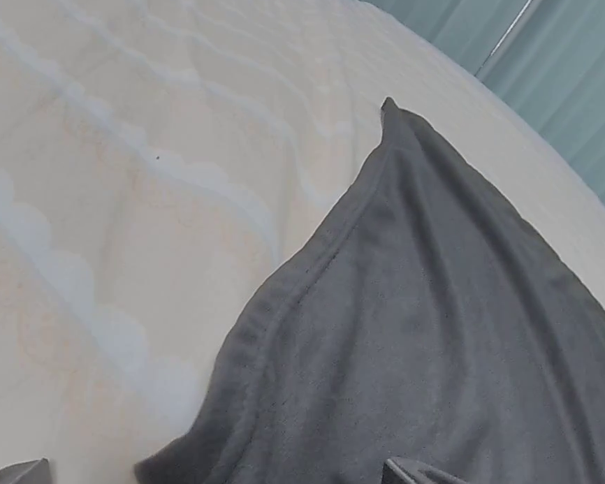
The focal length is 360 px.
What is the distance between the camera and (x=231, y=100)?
0.822 feet

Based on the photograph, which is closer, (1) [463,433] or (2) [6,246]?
(2) [6,246]

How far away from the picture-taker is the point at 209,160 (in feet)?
0.629

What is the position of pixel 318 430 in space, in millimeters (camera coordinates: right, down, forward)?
(8, 65, 118)

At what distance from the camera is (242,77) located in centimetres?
28.8

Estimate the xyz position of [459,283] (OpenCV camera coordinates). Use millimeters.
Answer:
(99, 24, 226)

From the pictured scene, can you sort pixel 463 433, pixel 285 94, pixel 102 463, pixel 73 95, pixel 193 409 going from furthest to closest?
pixel 285 94 → pixel 73 95 → pixel 463 433 → pixel 193 409 → pixel 102 463

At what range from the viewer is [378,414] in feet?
0.445

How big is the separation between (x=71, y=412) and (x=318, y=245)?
13.5 centimetres

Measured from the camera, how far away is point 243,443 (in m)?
0.104

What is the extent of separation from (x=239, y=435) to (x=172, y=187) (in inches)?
4.52

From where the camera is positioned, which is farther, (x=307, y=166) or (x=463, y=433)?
(x=307, y=166)

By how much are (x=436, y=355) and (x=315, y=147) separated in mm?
158

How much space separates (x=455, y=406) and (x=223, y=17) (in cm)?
43.3

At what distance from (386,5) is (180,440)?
180.0cm

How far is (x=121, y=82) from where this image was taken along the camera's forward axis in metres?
0.206

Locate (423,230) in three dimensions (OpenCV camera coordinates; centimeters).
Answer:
(8.1, -0.9, 24.7)

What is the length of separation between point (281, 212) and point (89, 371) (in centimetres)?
12.4

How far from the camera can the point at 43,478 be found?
0.067 metres

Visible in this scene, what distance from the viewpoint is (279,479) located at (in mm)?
102

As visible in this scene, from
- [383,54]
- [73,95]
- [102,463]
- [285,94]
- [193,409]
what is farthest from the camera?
[383,54]

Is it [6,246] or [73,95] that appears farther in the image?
[73,95]

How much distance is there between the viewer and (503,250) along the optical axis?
0.290 m
